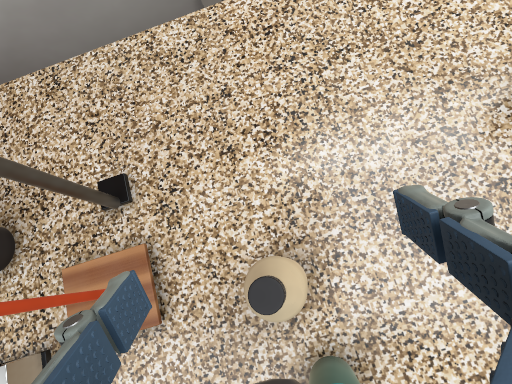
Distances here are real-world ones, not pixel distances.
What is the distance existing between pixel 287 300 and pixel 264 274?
34 mm

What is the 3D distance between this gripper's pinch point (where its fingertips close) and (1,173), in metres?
0.305

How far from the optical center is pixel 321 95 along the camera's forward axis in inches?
20.48

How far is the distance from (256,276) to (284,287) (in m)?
0.053

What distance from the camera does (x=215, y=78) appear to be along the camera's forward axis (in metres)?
0.557

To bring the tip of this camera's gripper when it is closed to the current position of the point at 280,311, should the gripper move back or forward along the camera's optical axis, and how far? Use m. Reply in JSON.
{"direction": "forward", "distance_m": 0.157}

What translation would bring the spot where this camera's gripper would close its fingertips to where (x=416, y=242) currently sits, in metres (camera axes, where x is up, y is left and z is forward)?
(0.007, -0.070, -0.018)

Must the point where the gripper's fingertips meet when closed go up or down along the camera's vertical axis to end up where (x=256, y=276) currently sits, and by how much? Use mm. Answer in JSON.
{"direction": "down", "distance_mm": 57}

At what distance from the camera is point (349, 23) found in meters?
0.540

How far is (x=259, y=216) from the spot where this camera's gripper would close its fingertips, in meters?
0.324

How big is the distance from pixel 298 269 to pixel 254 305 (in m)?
0.088

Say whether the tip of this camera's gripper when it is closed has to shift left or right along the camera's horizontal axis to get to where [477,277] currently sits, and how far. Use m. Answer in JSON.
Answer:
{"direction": "right", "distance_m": 0.068}

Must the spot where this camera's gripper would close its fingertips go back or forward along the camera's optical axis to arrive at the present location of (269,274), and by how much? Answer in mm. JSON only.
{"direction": "forward", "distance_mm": 158}

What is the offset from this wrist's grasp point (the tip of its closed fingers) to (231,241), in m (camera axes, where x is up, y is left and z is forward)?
(-0.044, 0.042, 0.323)

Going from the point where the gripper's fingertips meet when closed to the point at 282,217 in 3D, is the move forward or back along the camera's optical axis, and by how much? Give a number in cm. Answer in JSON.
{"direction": "forward", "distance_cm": 31.9}

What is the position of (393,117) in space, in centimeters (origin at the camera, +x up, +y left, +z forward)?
(11.4, -21.0, 49.4)

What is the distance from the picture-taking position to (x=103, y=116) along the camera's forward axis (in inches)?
22.65

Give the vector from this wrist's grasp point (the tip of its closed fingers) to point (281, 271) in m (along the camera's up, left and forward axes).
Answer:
(-0.051, -0.021, 0.164)

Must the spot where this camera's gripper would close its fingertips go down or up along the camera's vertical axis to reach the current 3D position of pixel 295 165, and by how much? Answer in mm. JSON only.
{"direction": "up", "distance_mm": 72}

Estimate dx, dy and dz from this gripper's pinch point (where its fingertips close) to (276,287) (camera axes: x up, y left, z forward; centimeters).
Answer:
(-5.0, -1.2, 10.5)
